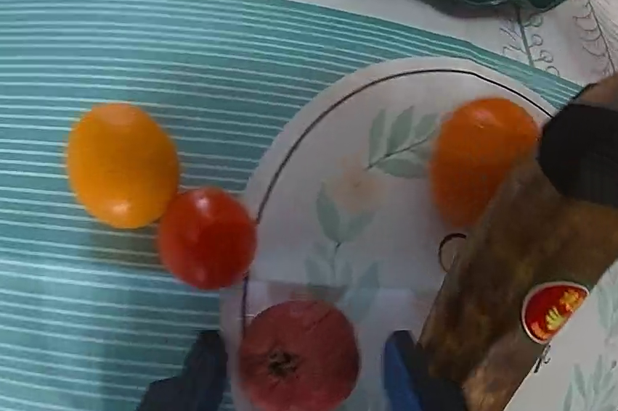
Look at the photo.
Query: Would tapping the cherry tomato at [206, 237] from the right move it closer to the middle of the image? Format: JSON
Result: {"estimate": "no"}
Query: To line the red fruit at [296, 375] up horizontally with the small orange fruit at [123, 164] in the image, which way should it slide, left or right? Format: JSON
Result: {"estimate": "left"}
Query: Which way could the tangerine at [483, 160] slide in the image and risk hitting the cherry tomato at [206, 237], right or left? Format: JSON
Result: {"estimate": "left"}
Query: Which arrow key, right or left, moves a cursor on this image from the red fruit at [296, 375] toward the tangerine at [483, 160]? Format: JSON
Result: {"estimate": "right"}
